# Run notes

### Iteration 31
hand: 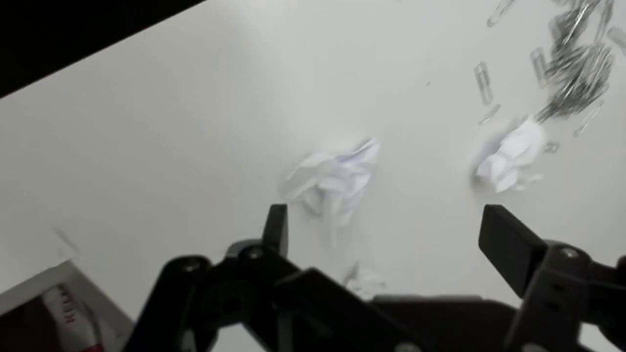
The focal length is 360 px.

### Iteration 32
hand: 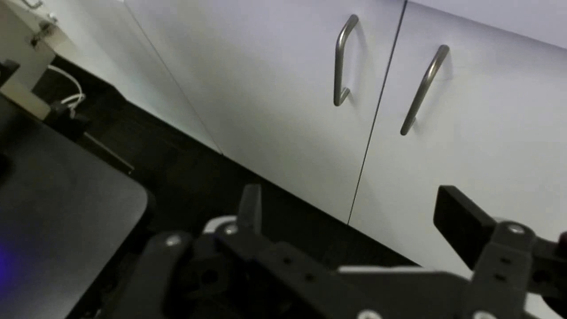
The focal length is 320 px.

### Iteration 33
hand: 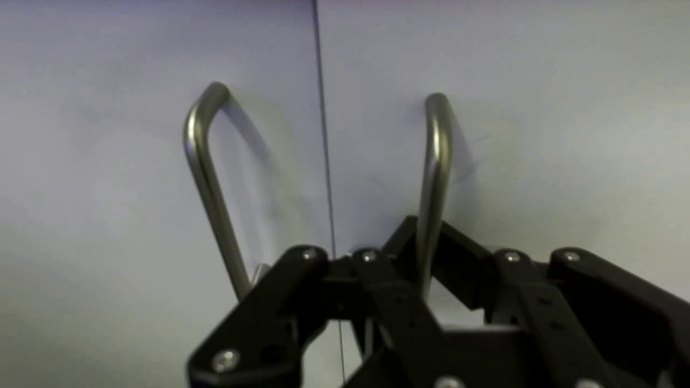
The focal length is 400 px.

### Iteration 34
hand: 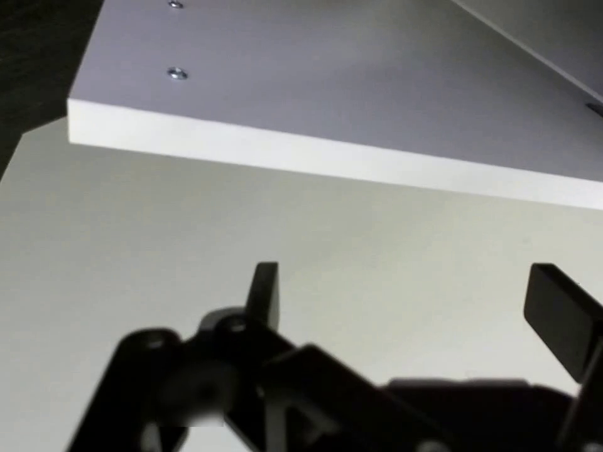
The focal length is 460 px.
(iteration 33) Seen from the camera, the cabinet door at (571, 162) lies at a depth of 16.2cm.
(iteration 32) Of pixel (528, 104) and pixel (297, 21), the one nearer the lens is pixel (528, 104).
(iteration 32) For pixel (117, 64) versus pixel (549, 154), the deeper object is pixel (117, 64).
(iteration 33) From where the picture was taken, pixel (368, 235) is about 19.9cm away.
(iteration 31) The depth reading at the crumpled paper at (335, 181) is 34.9cm.
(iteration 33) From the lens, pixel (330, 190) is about 18.5cm away.
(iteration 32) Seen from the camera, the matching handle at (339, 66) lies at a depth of 31.5cm.
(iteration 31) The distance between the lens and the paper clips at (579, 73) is 38.2cm.
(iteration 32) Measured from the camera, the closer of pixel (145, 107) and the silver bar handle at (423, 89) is the silver bar handle at (423, 89).
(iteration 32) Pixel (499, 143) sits 32.5cm from the camera.
